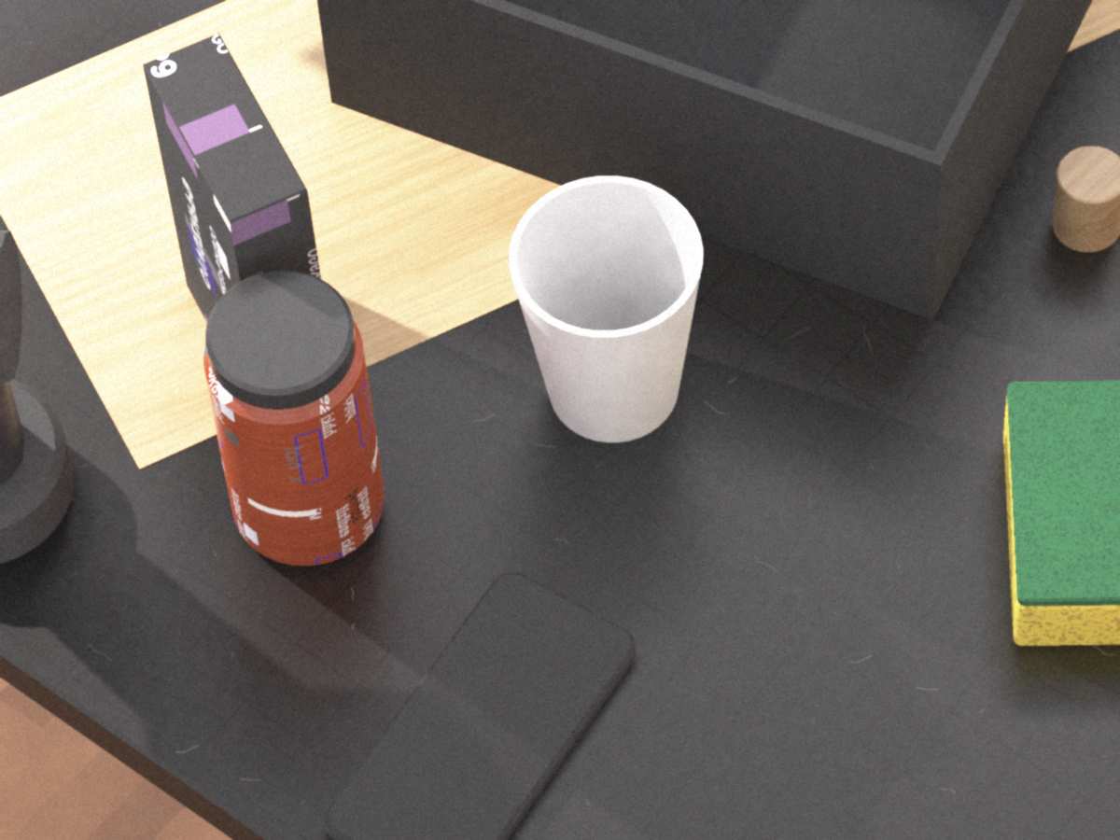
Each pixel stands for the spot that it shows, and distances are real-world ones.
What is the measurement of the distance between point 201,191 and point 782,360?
0.284 m

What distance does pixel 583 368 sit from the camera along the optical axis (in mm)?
1952

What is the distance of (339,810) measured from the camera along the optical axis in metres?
1.918

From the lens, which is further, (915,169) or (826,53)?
(826,53)

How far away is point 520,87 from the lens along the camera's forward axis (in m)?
2.036

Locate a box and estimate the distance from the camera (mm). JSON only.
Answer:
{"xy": [226, 175], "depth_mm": 1892}

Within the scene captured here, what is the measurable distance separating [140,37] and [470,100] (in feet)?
0.585

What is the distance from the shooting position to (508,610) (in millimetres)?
1965

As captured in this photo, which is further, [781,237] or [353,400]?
[781,237]

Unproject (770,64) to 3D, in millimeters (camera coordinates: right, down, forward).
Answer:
(97, -164, 2116)

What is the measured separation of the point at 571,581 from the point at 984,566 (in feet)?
0.583

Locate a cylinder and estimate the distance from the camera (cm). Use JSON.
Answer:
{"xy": [1087, 199], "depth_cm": 202.6}

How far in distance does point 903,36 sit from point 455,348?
262mm

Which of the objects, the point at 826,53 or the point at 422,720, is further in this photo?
the point at 826,53

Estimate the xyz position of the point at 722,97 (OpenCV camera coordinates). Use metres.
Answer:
(0.070, -0.139, 1.972)

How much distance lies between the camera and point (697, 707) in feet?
6.384

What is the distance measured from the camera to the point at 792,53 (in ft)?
6.952

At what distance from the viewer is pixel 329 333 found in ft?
6.177

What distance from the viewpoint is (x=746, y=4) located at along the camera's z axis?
2.135 m
